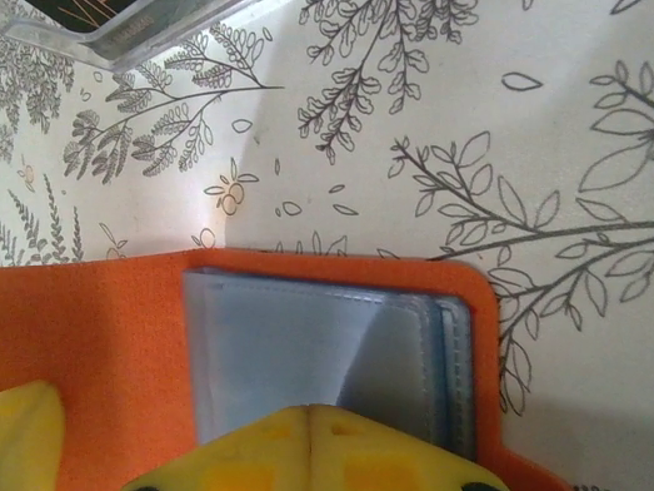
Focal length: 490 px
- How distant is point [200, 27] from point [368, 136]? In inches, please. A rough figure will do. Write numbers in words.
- two inches
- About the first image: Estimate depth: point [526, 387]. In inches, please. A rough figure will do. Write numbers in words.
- three inches
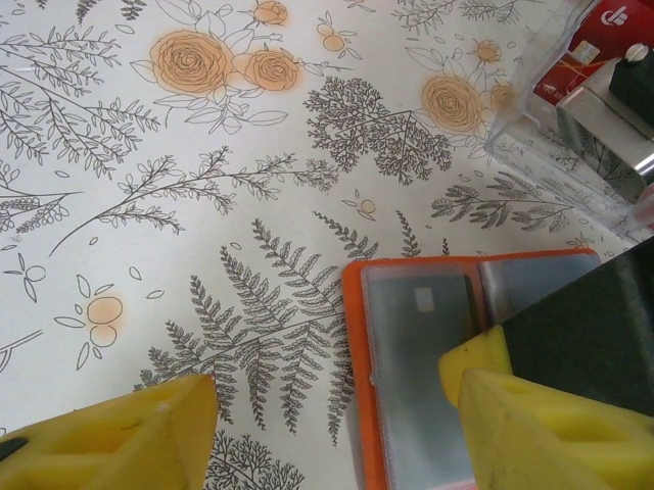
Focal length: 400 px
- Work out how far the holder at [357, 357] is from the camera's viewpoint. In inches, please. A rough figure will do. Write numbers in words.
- seven inches
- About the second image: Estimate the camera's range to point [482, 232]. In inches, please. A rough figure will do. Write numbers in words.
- eight inches
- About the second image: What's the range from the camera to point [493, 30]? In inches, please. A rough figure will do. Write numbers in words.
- ten inches
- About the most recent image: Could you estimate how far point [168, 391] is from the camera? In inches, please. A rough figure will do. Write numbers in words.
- three inches
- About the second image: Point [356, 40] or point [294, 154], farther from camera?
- point [356, 40]
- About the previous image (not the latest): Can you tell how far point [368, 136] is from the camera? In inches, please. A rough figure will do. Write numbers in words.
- four inches
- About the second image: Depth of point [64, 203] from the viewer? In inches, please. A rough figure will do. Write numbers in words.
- seven inches
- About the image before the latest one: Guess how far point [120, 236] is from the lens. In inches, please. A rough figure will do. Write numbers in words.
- six inches
